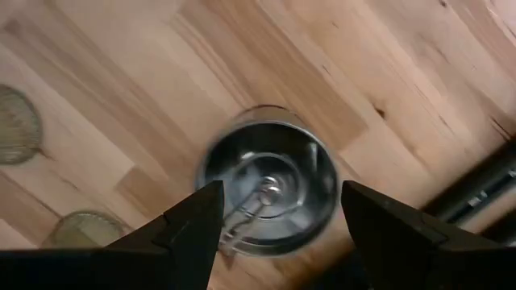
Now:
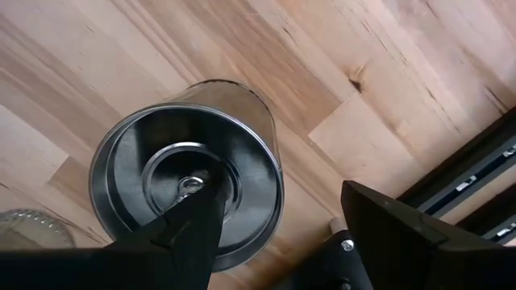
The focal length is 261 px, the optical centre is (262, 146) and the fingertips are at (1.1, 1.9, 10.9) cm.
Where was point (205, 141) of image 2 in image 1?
[281, 151]
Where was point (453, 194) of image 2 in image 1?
[466, 208]
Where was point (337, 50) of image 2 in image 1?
[365, 84]
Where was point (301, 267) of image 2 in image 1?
[327, 273]
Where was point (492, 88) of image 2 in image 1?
[495, 117]
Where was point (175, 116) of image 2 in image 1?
[261, 131]
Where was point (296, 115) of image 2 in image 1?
[330, 136]
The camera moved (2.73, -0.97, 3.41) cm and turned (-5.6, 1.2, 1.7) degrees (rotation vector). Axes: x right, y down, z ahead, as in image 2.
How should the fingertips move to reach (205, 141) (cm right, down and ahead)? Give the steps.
Match in image 1: (281, 151)
Lens distortion: small
With the camera's turn undone = (281, 151) rotated by (5.6, -1.2, -1.7) degrees = (275, 125)
Shift in x = 275 - 205 = 70 px
Pixels from centre = 275 - 262 = 13 px
Depth = (focal length * move right - pixels from centre * move ahead) / shift = (261 * 2.73 - 13 * 3.41) / 70 = (712.53 - 44.33) / 70 = 668.2 / 70 = 9.5 cm
Right of the camera = (x - centre x) * depth / focal length = (205 - 262) * 9.5 / 261 = -2.1 cm
Down from the camera = (y - centre y) * depth / focal length = (141 - 146) * 9.5 / 261 = -0.2 cm
Offset = (right, down, depth) - fingertips = (-2.1, -0.2, 9.5) - (1.1, 1.9, 10.9) = (-3.2, -2.1, -1.4) cm
Is that point where the fingertips would close? no
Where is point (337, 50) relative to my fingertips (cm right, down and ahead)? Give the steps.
Match in image 1: (365, 84)
Lens distortion: small
With the camera's turn undone = (365, 84) rotated by (5.6, -1.2, -1.7) degrees = (359, 54)
Shift in x = 359 - 337 = 22 px
Pixels from centre = 359 - 262 = 97 px
Depth = (focal length * move right - pixels from centre * move ahead) / shift = (261 * 2.73 - 97 * 3.41) / 22 = (712.53 - 330.77) / 22 = 381.76 / 22 = 17.4 cm
Right of the camera = (x - centre x) * depth / focal length = (337 - 262) * 17.4 / 261 = 5.0 cm
Down from the camera = (y - centre y) * depth / focal length = (50 - 146) * 17.4 / 261 = -6.4 cm
Offset = (right, down, depth) - fingertips = (5.0, -6.4, 17.4) - (1.1, 1.9, 10.9) = (3.9, -8.3, 6.5) cm
Is that point where the fingertips would close? no
